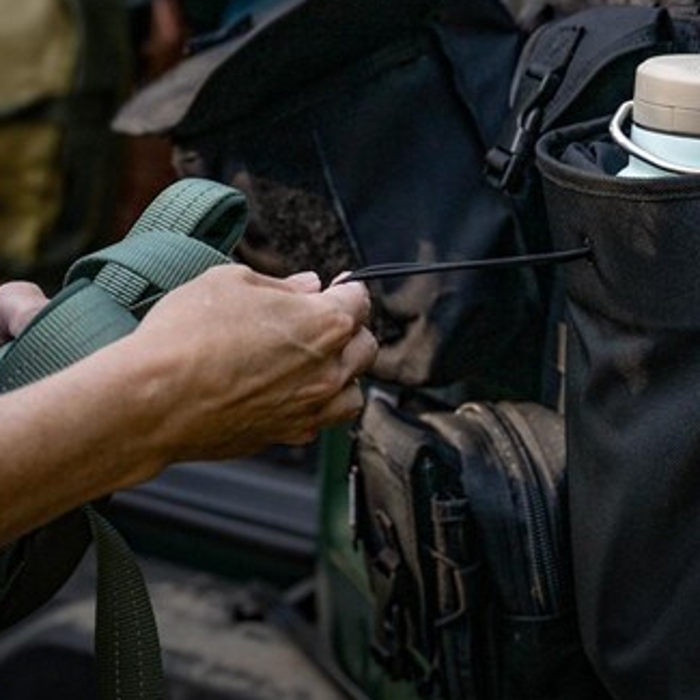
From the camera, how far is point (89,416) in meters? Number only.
0.99
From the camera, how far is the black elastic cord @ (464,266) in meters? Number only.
1.18
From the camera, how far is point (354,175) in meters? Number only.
1.35
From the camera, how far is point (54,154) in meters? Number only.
2.35
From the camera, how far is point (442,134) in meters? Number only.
1.36
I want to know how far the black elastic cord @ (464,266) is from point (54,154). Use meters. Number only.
1.27
